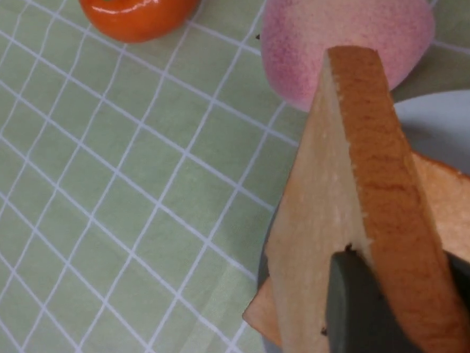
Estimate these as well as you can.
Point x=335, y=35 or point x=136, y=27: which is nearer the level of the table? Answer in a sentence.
It's point x=136, y=27.
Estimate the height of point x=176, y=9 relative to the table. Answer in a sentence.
It's 35 mm up.
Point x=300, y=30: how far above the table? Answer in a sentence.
It's 74 mm up.
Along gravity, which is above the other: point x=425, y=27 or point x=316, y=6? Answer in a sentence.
It's point x=316, y=6.
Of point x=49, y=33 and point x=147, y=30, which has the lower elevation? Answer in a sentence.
It's point x=49, y=33.
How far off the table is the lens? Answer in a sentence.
The camera is at 265 mm.
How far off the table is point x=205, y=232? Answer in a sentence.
Its height is 0 mm.
